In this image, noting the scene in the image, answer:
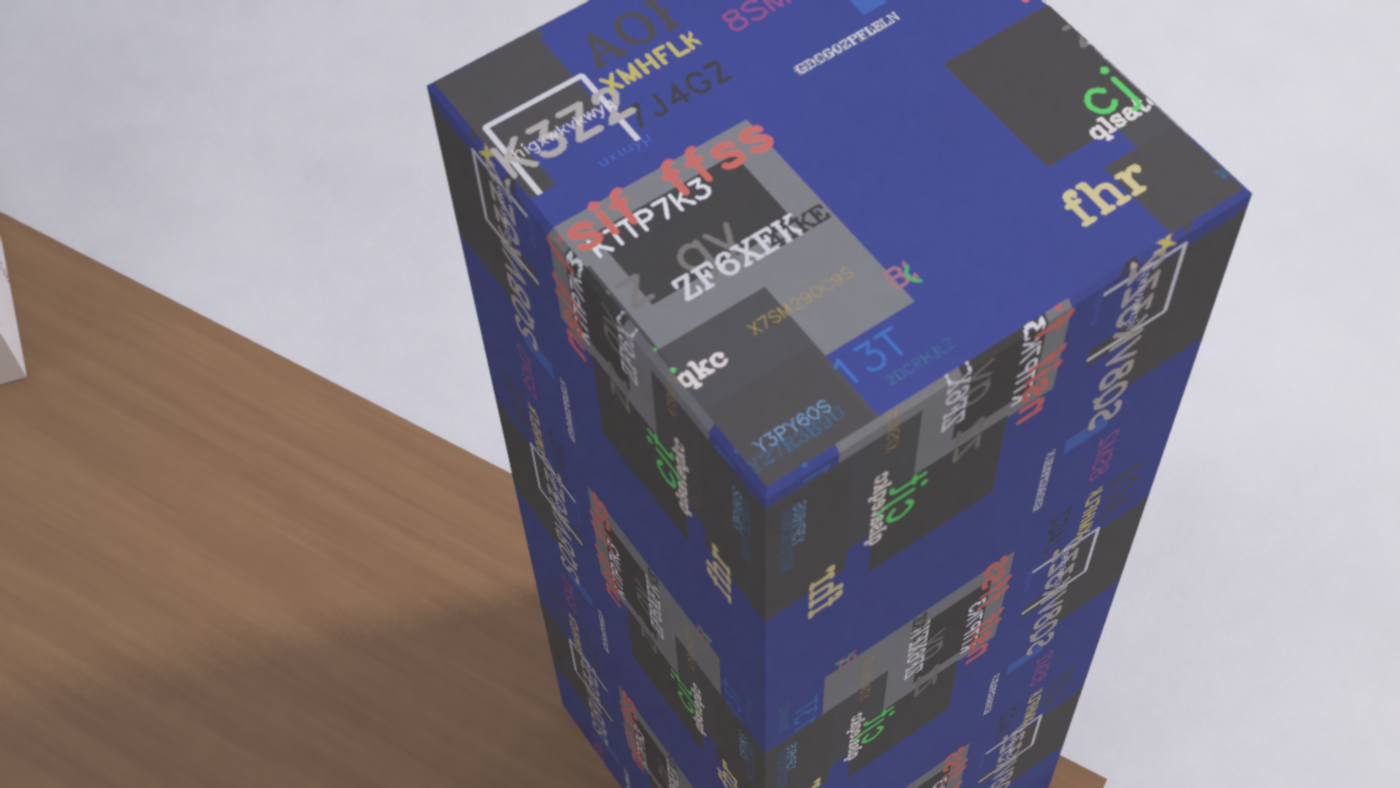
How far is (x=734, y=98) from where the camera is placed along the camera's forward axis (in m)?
0.240

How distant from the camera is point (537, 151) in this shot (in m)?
0.236

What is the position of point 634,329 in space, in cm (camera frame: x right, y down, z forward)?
(-0.7, -0.7, 22.2)

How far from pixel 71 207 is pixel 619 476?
0.884 ft

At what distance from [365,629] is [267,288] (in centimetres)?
9.5

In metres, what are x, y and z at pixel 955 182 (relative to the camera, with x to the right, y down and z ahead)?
(0.030, -0.025, 0.232)

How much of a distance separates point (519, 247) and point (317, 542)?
0.662ft

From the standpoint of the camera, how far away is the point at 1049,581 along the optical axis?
0.966 ft

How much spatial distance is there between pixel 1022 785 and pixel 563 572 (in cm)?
10.8

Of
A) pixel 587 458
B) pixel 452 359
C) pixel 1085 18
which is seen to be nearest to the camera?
pixel 587 458

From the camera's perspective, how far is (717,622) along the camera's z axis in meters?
0.257

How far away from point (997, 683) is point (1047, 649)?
1.0 centimetres

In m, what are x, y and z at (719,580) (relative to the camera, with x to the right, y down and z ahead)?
(0.002, 0.023, 0.245)

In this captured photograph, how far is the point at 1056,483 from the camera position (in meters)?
0.264

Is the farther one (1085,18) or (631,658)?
(1085,18)

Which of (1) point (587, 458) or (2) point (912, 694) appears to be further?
(2) point (912, 694)

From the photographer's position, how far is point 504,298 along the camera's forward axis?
266mm

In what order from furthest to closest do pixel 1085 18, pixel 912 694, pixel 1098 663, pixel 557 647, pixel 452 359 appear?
pixel 1085 18
pixel 452 359
pixel 1098 663
pixel 557 647
pixel 912 694

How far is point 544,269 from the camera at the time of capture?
24.0 cm

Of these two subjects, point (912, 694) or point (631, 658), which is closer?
point (912, 694)

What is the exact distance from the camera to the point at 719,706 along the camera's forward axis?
28.2cm

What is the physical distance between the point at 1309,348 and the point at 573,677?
0.627 feet

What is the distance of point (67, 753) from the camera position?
0.406m
